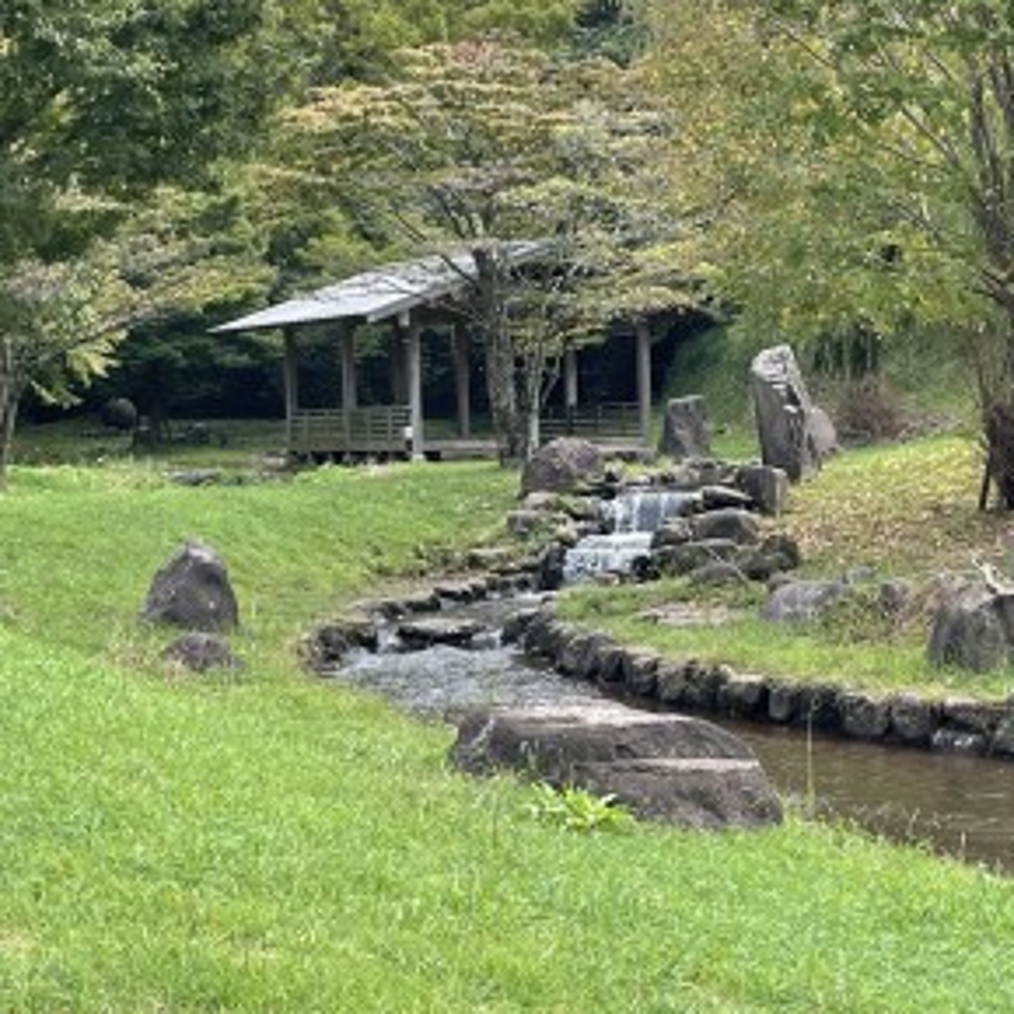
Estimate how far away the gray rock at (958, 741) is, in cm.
1137.1
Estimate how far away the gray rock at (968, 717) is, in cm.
1135.9
